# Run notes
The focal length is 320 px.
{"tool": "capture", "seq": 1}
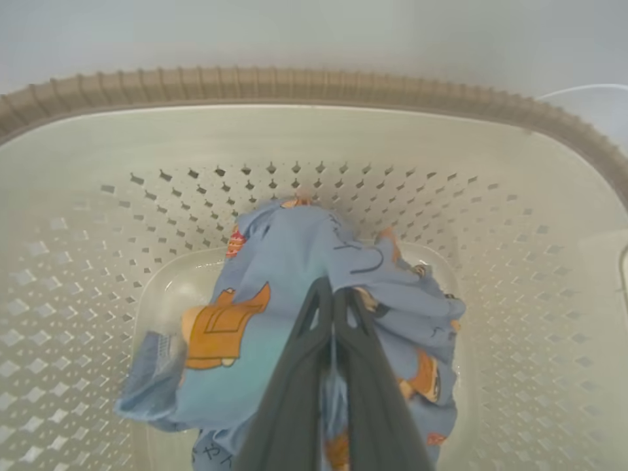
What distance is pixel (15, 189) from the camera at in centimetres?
12.9
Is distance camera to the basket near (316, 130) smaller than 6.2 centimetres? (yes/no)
No.
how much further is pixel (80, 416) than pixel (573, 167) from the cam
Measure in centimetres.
3.6
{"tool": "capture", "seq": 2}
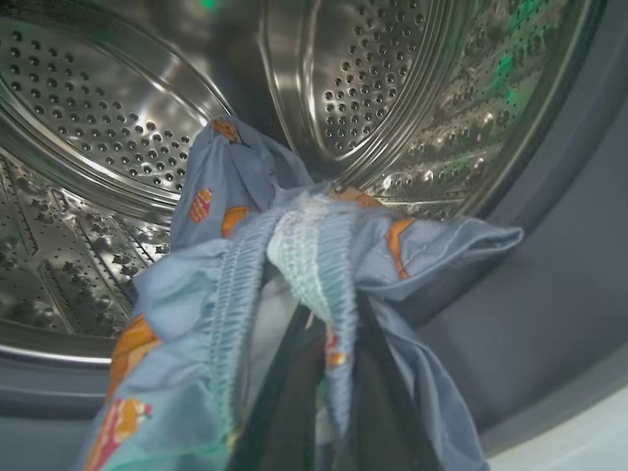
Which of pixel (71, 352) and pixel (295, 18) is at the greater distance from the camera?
pixel (295, 18)
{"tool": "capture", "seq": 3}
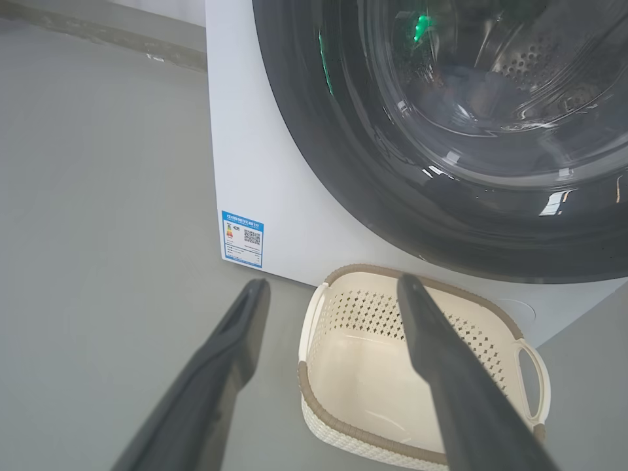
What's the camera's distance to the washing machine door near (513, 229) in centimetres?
32.0
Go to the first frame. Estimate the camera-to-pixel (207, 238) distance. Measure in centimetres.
21.7
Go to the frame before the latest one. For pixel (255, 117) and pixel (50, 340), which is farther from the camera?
pixel (255, 117)
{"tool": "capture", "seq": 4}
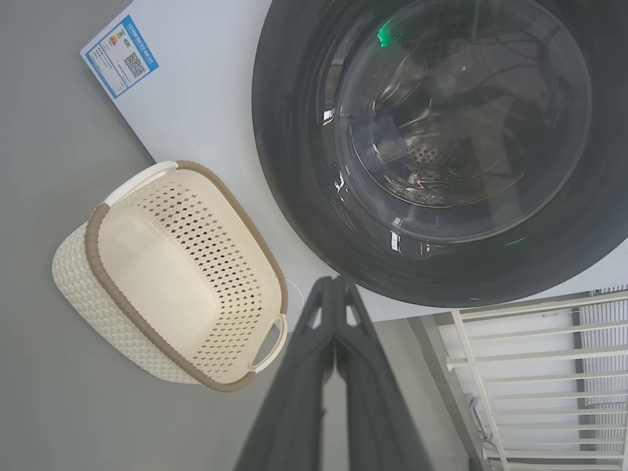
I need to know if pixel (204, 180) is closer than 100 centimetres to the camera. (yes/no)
Yes.
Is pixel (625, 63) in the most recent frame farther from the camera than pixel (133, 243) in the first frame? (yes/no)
Yes.
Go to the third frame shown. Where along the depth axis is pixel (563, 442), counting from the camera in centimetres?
42.7
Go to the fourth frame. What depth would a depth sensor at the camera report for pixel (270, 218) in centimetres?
52.5
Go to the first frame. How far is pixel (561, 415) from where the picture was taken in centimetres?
15.4
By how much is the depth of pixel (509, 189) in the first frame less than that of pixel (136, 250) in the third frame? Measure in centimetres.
37.7
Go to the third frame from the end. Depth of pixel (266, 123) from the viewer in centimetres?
37.2
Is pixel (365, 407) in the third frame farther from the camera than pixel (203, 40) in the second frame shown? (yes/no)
Yes.
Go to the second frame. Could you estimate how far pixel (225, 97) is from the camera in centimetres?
35.8
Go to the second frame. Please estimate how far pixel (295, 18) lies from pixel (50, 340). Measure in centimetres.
33.7
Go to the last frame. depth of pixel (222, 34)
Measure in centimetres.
37.7
